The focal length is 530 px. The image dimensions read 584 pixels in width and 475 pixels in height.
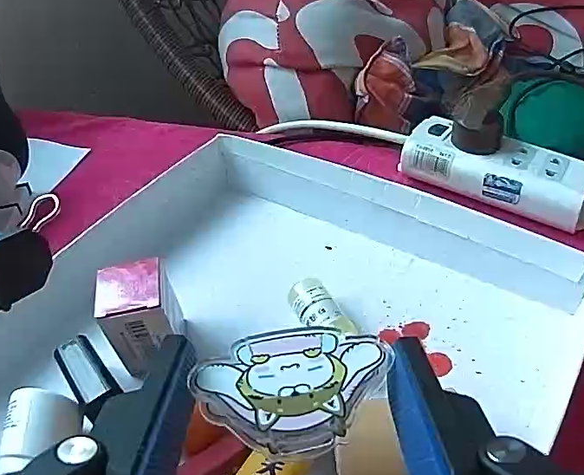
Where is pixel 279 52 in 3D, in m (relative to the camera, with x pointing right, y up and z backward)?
(-0.010, 0.146, -0.405)

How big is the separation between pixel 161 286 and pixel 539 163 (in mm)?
233

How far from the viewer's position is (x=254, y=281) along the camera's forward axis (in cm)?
29.8

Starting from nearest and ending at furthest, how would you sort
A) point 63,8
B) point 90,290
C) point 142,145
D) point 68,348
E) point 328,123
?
1. point 68,348
2. point 90,290
3. point 328,123
4. point 142,145
5. point 63,8

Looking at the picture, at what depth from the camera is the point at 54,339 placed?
0.901 feet

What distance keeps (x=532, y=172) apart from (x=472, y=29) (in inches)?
12.70

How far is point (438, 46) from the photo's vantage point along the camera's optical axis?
1.669ft

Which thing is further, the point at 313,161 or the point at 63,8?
the point at 63,8

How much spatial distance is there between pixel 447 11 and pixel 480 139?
358 millimetres

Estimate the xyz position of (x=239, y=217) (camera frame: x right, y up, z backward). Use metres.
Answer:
(-0.033, 0.012, -0.340)

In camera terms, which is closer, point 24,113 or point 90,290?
point 90,290

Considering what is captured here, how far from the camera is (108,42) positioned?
2.161ft

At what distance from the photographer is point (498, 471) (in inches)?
2.81

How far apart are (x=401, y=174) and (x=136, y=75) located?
20.07 inches

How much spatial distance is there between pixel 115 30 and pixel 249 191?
453 mm

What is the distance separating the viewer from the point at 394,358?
111 mm

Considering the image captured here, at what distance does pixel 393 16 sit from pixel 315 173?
0.821 ft

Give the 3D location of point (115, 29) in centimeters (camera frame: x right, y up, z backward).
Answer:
(-24.3, 28.3, -66.4)

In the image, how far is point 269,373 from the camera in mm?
112

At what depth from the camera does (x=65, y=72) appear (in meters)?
0.605

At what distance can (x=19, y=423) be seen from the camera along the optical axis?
196 mm

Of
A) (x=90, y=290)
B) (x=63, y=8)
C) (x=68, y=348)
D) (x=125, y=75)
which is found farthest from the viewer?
(x=125, y=75)

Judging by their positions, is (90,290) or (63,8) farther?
(63,8)
